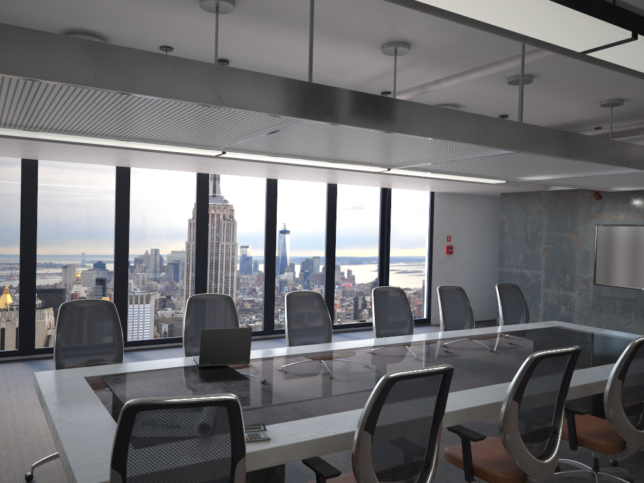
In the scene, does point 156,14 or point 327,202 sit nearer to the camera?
point 156,14

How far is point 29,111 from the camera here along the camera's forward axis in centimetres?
290

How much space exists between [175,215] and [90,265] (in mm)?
1362

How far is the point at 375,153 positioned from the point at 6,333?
5.58 meters

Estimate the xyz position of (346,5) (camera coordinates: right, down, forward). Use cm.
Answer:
(17, -169, 398)

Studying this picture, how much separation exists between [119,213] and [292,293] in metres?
3.65

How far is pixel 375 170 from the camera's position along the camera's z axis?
6.36 meters

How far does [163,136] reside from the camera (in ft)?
11.7

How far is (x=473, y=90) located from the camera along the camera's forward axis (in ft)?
20.4

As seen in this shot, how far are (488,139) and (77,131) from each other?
8.45 ft

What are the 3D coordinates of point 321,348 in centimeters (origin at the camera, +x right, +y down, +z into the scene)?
(0, 90, 468)

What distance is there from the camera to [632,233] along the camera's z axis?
8.17 metres

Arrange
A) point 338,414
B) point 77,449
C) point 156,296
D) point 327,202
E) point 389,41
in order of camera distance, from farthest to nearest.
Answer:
1. point 327,202
2. point 156,296
3. point 389,41
4. point 338,414
5. point 77,449

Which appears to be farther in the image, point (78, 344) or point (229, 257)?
point (229, 257)

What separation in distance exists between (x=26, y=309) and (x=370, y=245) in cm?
552

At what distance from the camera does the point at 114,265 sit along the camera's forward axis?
303 inches

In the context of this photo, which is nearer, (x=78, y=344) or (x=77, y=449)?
(x=77, y=449)

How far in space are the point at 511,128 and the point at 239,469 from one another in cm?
271

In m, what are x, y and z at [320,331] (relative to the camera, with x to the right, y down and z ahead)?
(-0.01, 0.83, 5.19)

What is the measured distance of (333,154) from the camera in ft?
13.8

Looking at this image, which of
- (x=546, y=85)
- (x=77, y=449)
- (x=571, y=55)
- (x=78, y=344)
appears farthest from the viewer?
(x=546, y=85)

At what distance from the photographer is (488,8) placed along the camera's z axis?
177 centimetres

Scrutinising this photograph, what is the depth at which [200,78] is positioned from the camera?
253cm
